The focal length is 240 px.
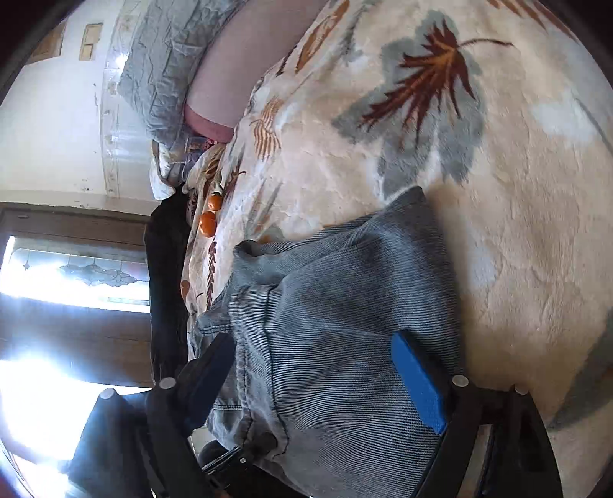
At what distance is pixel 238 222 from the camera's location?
33.4 centimetres

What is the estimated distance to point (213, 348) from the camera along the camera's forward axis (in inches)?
3.68

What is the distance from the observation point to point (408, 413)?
0.09m

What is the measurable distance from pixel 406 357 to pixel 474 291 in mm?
40

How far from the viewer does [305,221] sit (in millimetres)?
192

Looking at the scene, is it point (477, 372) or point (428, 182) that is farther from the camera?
point (428, 182)

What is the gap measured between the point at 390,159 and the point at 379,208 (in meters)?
0.03

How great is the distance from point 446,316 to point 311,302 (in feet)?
0.26

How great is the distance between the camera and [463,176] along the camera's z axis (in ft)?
0.28

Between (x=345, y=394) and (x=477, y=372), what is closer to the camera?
(x=477, y=372)

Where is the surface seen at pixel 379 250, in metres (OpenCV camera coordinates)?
(0.034, -0.010, 0.112)

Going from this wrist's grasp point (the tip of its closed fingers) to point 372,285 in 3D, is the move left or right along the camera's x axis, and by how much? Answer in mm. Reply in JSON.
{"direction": "right", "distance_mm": 30}

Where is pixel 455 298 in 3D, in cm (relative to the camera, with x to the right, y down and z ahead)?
(6.1, 1.2, 8.5)

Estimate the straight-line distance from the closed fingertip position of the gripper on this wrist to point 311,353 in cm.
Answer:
1.9

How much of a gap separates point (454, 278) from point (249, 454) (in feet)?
0.73

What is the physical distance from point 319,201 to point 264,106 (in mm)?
286

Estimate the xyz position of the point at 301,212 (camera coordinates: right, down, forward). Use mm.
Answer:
(-8, -50, 200)

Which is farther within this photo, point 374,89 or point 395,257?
point 374,89

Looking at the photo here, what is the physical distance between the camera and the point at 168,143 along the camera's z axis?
0.56 meters

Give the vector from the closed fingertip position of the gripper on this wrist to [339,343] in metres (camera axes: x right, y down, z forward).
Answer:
(0.015, 0.005, -0.002)

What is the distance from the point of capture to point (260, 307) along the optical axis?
0.606ft

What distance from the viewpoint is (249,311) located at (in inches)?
7.67

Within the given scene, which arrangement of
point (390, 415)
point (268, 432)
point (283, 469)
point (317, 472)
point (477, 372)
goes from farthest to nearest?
point (268, 432) > point (283, 469) > point (317, 472) > point (390, 415) > point (477, 372)

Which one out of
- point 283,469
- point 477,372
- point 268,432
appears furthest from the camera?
point 268,432

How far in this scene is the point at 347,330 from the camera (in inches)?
4.87

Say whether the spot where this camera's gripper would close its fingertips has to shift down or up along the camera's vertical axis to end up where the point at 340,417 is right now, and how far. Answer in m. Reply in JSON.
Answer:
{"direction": "down", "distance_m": 0.049}

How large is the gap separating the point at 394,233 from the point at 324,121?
0.12 meters
